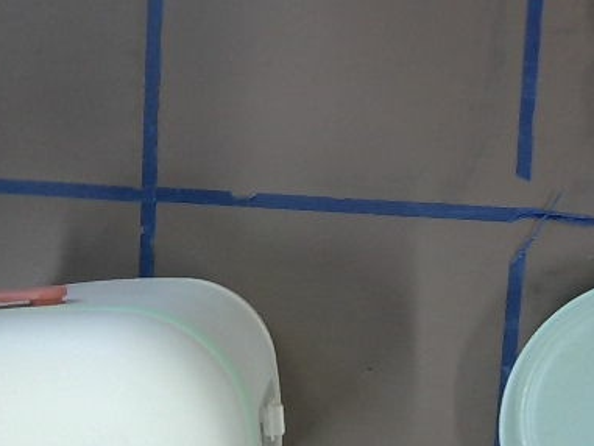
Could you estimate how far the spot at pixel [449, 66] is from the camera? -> 46.0 cm
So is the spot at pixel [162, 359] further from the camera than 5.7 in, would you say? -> yes
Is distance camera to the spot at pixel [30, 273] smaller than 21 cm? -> no
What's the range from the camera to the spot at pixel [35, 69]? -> 49.2 cm
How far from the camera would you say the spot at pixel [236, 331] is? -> 38.7 cm
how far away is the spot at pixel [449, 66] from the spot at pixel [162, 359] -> 26.7 cm
